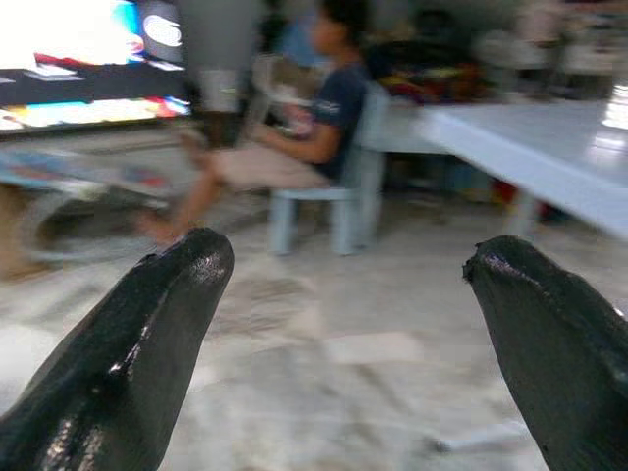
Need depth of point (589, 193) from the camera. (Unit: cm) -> 40.6 cm.
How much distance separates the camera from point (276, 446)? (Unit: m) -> 0.912 m.
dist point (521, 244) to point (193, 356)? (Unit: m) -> 0.077 m.
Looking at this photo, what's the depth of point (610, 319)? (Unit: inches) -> 2.6 in.
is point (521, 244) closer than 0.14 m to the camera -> Yes.
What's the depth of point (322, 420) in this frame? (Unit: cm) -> 96.6 cm.
